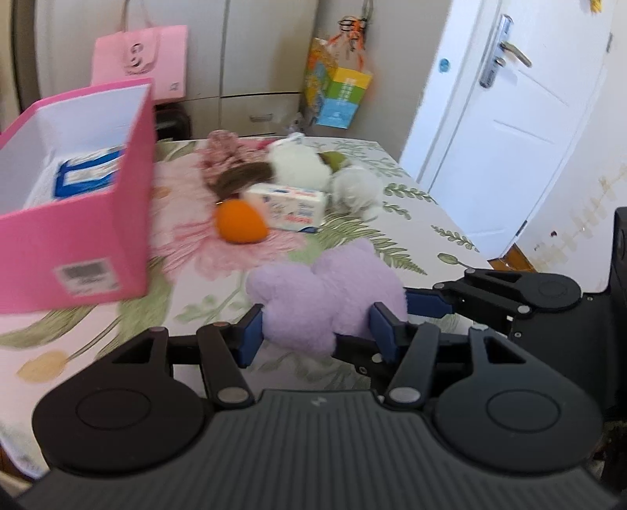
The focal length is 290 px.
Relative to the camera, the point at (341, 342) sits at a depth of 14.2 centimetres.
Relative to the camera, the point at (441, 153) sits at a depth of 72.0 centimetres.
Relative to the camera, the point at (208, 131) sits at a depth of 104.2 centimetres.
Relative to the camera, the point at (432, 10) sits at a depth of 46.7 centimetres.
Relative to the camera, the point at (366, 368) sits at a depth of 13.0 centimetres.
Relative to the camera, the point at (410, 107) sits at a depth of 62.4 centimetres.
